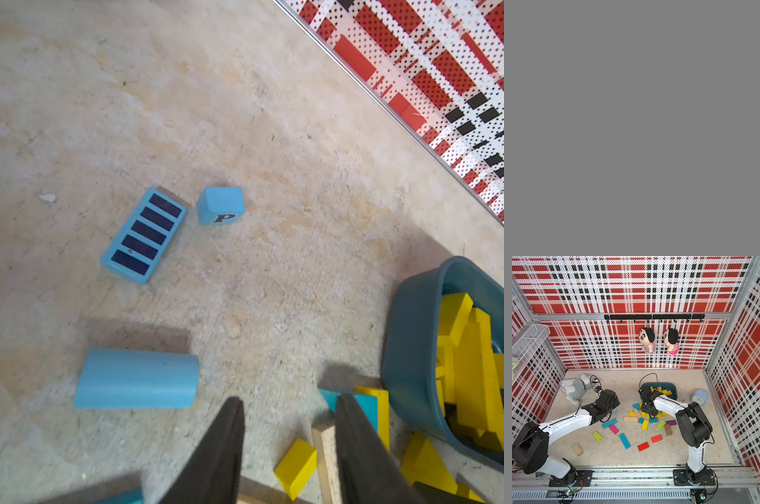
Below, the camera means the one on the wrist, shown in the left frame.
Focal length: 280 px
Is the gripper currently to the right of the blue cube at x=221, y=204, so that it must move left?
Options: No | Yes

Yes

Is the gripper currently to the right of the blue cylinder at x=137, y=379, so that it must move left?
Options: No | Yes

Yes

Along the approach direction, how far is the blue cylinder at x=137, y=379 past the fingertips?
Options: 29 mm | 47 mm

47 mm

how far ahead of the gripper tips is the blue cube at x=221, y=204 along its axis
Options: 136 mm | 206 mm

136 mm

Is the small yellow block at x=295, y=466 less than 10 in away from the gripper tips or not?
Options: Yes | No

Yes

